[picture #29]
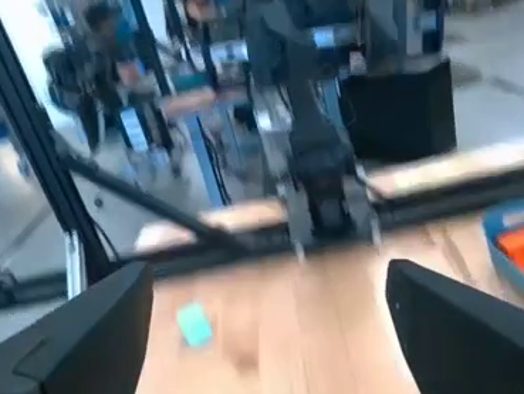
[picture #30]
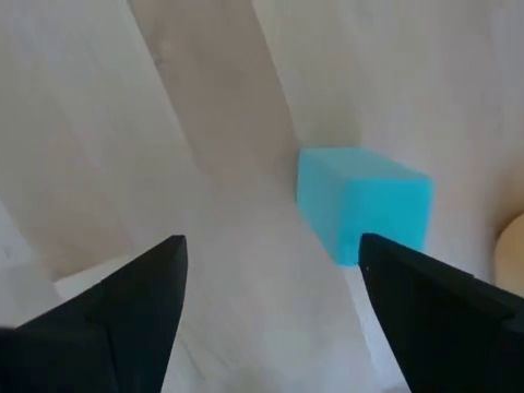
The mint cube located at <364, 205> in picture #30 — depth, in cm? 11.0 cm
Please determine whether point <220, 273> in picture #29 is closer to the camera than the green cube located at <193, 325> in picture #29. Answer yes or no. no
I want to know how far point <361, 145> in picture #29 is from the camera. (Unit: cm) 273.8 cm
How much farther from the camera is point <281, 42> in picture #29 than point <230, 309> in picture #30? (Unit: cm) 21.0 cm
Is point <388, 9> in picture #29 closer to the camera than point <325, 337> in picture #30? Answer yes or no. no
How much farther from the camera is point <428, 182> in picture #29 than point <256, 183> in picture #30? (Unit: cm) 59.6 cm
